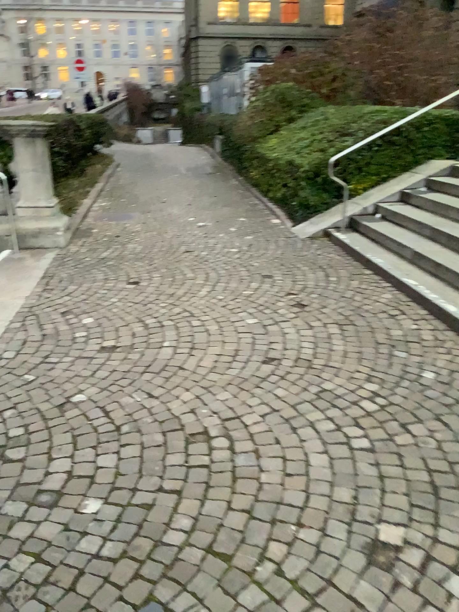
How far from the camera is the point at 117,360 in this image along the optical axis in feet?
11.2

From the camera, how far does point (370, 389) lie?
2998 millimetres

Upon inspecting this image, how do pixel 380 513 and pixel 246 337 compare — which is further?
pixel 246 337

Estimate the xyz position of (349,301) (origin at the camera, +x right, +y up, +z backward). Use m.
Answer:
(1.05, -0.02, -4.38)

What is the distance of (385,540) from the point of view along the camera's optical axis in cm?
191

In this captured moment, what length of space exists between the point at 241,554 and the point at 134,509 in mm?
508

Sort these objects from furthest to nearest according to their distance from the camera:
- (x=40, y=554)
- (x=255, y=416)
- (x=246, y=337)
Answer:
(x=246, y=337) → (x=255, y=416) → (x=40, y=554)

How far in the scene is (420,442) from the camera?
2510 millimetres

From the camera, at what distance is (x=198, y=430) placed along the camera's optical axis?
2.62 meters

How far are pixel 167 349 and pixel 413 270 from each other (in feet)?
8.32

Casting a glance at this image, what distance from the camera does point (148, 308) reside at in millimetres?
4301

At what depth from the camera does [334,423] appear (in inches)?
105

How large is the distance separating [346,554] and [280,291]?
2939mm

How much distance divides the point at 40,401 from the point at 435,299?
3082mm

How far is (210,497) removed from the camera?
2154 mm

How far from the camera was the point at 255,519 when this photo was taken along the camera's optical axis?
2031mm

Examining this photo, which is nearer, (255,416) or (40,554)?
(40,554)

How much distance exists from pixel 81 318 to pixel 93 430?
1.65 m

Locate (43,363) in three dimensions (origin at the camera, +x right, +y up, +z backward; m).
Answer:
(-1.24, -0.43, -3.39)

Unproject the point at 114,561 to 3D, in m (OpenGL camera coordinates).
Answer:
(-0.42, -0.96, -1.85)

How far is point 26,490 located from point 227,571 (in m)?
1.01

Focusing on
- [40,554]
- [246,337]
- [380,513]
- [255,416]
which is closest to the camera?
[40,554]
